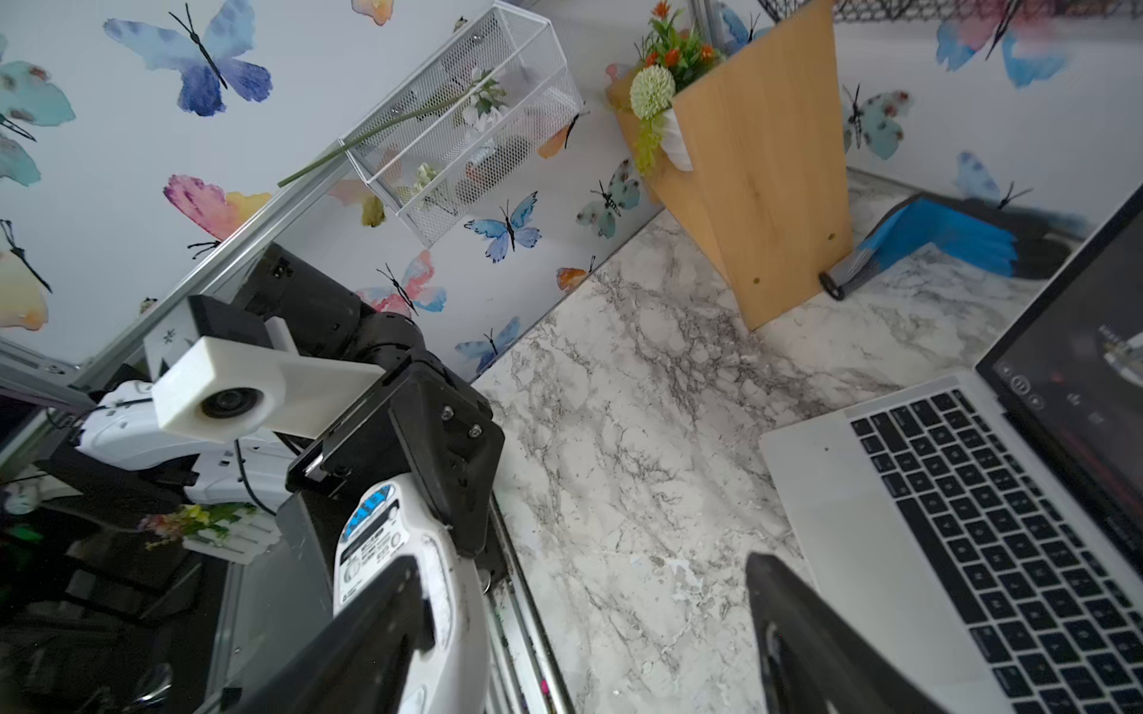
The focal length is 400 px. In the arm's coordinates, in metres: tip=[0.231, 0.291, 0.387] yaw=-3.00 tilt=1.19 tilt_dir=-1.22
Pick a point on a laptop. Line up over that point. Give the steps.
Laptop: at (962, 492)
Going straight down, the gripper lands at: (773, 669)
Gap right in the picture ≈ 0.193 m
Gap up in the picture ≈ 0.116 m
Picture right, in the arm's axes = (cos(yaw), sin(yaw)) = (cos(-3.00), sin(-3.00)) = (-0.990, -0.141)
Picture up, in the arm's axes = (-sin(yaw), cos(yaw)) = (0.141, -0.990)
Move = gap right × picture right + gap up × picture up = 0.193 × (-0.990, -0.141) + 0.116 × (0.141, -0.990) = (-0.175, -0.142) m
Goal = tip + move = (0.231, 0.291) + (-0.175, -0.142) = (0.056, 0.149) m
Distance to move = √((-0.175)² + (-0.142)²) = 0.225 m
Lined up before the move (within 0.02 m)? 0.225 ≥ 0.02, so no
